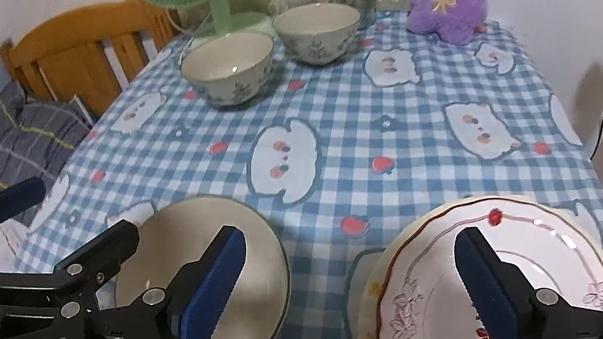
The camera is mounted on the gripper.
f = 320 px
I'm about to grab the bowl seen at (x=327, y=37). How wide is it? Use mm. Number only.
104
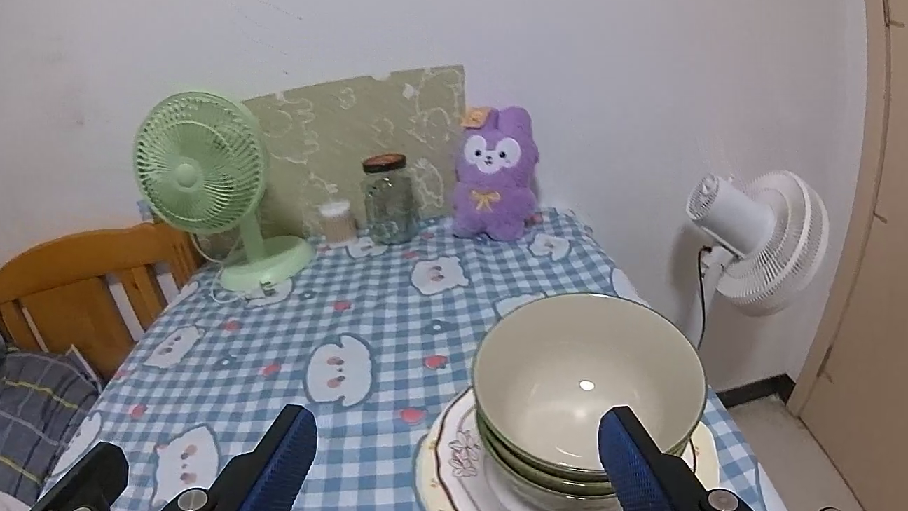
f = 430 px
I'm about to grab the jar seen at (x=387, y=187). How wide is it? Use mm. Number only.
79
